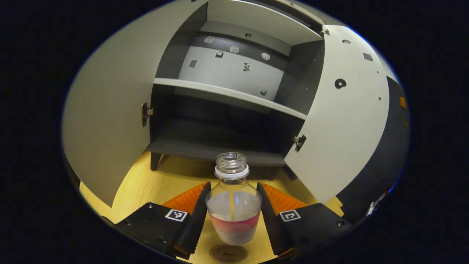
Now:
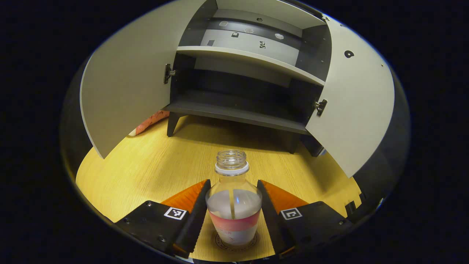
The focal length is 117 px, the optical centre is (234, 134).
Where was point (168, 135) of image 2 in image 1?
[152, 169]
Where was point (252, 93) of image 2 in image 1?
[232, 121]
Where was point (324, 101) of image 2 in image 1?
[304, 137]
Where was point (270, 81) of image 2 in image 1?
[250, 109]
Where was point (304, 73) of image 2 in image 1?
[284, 109]
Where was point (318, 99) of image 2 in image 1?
[297, 133]
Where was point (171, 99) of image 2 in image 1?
[151, 139]
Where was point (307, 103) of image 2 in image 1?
[287, 134]
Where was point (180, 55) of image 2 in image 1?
[158, 85]
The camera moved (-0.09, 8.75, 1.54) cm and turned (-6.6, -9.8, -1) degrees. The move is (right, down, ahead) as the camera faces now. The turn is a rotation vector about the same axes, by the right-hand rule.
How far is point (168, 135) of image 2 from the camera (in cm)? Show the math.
Match in image 1: (152, 169)
Lens distortion: too large to triangulate
Depth ≈ 34.9 cm
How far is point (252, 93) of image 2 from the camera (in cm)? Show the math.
Match in image 1: (232, 121)
Lens distortion: too large to triangulate
Depth ≈ 52.0 cm
